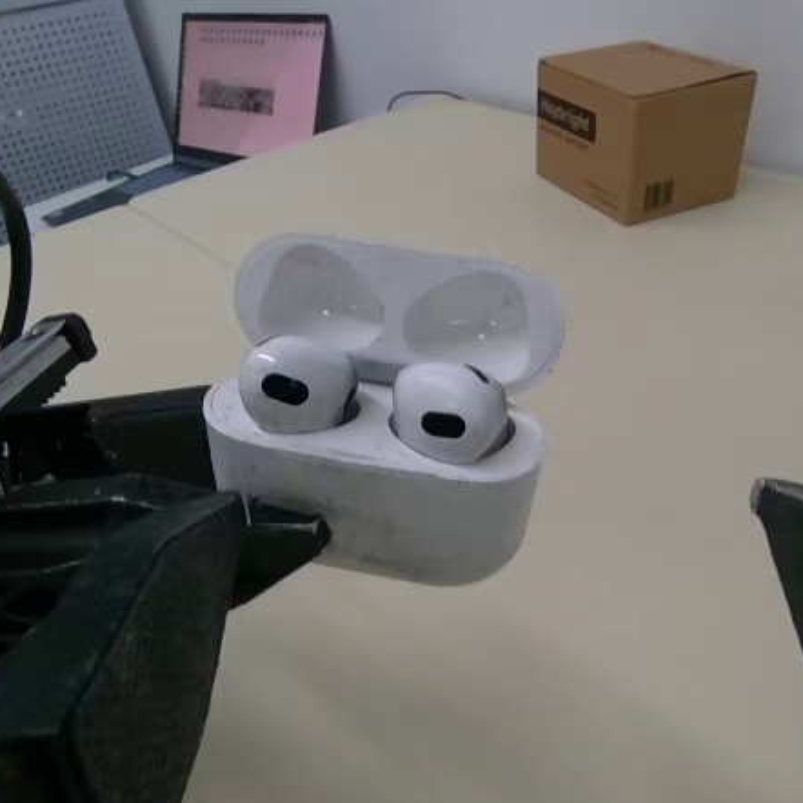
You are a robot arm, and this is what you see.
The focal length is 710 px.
Query: Width of the white earbud at (295, 382) please.
Result: Maybe 0.7 inches.
Query: Next, the distance between the lid at (396, 307) and the earbud case at (409, 516).
Result: I'd say 1.3 inches.
